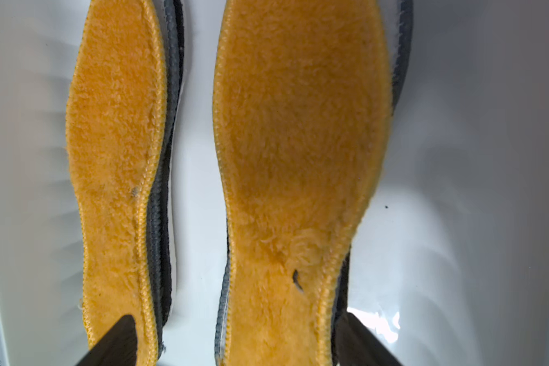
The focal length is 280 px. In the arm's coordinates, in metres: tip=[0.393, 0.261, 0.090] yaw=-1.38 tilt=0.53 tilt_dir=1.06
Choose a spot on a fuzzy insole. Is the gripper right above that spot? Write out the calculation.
Fuzzy insole: pixel (117, 88)
Going straight down, the gripper lands at: (266, 282)
Error right in the image ≈ -0.094 m
Error up in the image ≈ 0.086 m
Image right, in the arm's axes = (cos(yaw), sin(yaw)) = (cos(-1.38), sin(-1.38)) = (0.190, -0.982)
Image up, in the arm's axes = (-sin(yaw), cos(yaw)) = (0.982, 0.190)
Move = error right × image right + error up × image up = -0.094 × (0.190, -0.982) + 0.086 × (0.982, 0.190) = (0.067, 0.109) m
Target = tip + move = (0.393, 0.261) + (0.067, 0.109) = (0.460, 0.370) m
Length of the move = √(0.067² + 0.109²) = 0.128 m
Lined up (within 0.02 m)? 0.128 ≥ 0.02, so no
